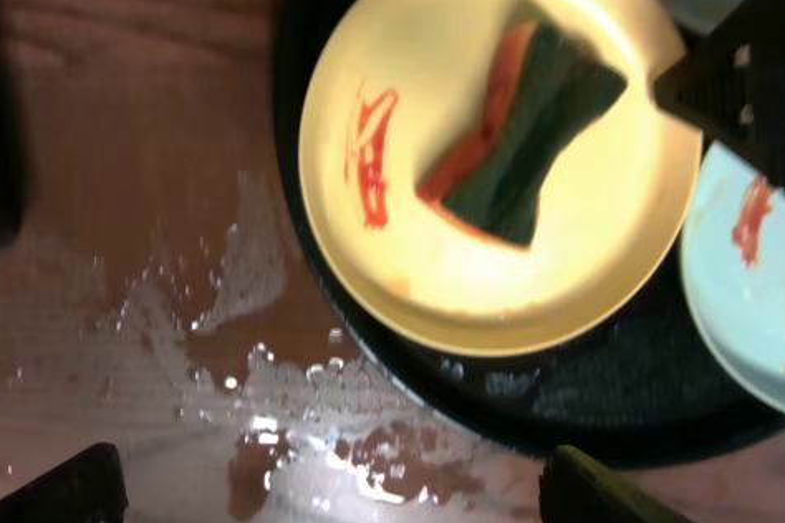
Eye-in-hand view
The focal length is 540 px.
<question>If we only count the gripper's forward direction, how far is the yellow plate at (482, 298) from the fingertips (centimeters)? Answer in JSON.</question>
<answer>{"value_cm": 17.0}</answer>
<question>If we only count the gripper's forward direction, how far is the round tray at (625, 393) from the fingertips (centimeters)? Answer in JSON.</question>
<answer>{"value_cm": 16.4}</answer>
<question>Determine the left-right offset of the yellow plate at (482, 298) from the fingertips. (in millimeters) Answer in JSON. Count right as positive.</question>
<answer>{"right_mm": 75}</answer>
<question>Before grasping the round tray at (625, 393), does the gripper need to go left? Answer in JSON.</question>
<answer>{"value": false}</answer>
